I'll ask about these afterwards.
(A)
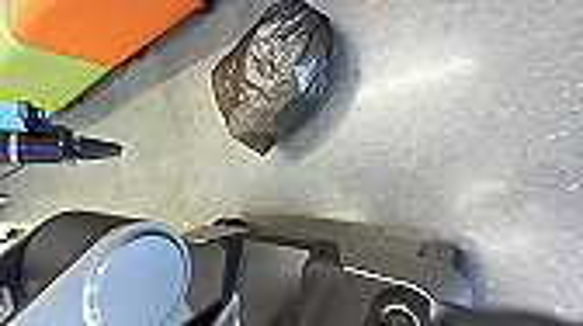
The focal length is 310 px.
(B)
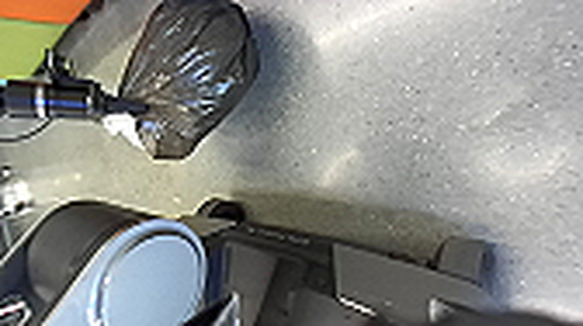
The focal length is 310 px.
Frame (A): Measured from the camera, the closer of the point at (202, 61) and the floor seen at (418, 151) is the floor seen at (418, 151).
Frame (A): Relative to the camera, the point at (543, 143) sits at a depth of five hundred eighty millimetres.
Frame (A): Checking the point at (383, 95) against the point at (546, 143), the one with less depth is the point at (546, 143).
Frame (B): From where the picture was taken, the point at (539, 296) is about four hundred eighty-three millimetres away.
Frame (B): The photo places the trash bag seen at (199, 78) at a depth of five hundred eighty-one millimetres.
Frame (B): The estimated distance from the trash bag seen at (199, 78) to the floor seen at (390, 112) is three hundred fifty-eight millimetres.
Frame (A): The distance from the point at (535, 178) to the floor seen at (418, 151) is two hundred seventeen millimetres.
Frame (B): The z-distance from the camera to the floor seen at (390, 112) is five hundred seventy-six millimetres.
